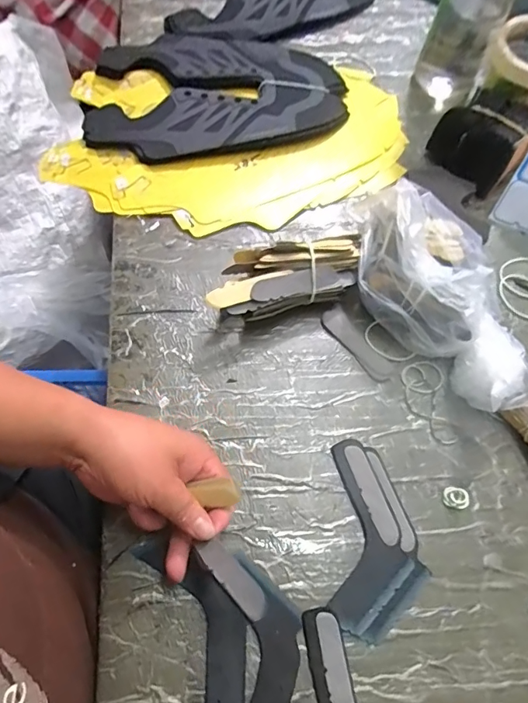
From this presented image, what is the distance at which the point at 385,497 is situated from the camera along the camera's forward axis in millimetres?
372

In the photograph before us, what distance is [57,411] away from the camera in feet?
0.960

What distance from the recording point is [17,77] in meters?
0.659

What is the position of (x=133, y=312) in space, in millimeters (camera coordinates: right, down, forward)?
(-126, -36, 435)

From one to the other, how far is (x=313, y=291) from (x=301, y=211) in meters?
0.122

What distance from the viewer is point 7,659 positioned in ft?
0.648

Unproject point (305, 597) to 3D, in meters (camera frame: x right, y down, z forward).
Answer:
(0.031, 0.188, 0.333)

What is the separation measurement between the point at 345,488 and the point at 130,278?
0.924 feet

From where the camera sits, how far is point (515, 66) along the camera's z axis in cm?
51.3

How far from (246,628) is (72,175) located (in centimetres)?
48.1

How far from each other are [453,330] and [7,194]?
0.624 m

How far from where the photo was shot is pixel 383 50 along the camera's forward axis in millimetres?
637

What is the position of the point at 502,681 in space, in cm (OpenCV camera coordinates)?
(17.1, 23.8, 32.1)

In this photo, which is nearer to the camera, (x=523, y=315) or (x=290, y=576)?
(x=290, y=576)

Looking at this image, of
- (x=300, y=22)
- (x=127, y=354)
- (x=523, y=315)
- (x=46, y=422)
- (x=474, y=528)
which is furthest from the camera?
(x=300, y=22)

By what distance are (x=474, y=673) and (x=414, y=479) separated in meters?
0.142

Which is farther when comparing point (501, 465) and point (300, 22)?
point (300, 22)

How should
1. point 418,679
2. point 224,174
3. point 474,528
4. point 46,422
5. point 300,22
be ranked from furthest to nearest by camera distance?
point 300,22, point 224,174, point 474,528, point 418,679, point 46,422

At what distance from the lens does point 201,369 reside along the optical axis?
0.415 m

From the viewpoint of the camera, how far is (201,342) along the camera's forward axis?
1.405 ft

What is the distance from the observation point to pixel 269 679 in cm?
30.5

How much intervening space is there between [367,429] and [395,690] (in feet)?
0.639

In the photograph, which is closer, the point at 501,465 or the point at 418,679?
the point at 418,679
